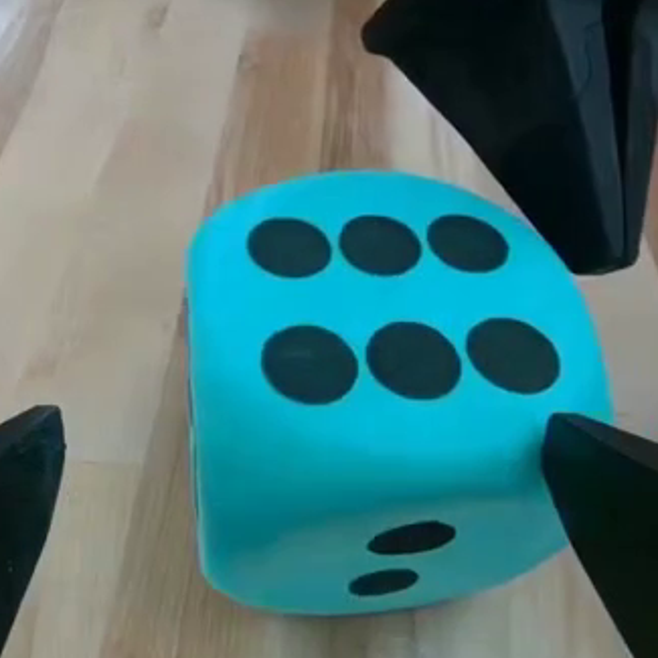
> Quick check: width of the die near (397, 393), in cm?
Approximately 7.3 cm.
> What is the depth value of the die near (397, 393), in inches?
4.3 in, roughly.
